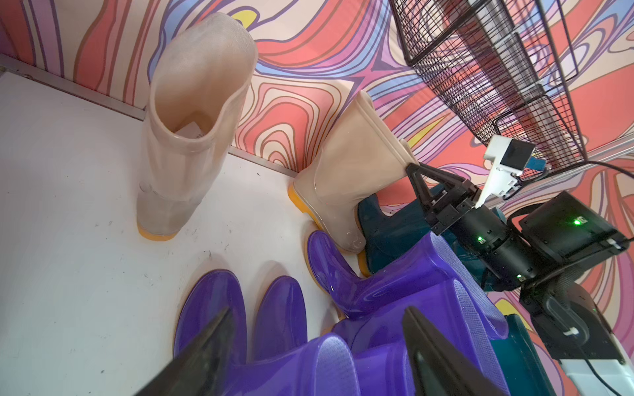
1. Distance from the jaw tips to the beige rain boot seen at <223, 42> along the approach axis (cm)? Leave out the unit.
17
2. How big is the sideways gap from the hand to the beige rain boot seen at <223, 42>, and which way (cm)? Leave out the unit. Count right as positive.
-8
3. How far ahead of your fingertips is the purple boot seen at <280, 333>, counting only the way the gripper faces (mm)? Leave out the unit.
148
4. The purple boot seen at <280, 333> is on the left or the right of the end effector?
left
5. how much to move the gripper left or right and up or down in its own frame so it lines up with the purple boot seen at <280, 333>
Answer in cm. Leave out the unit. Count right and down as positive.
[-6, 24]
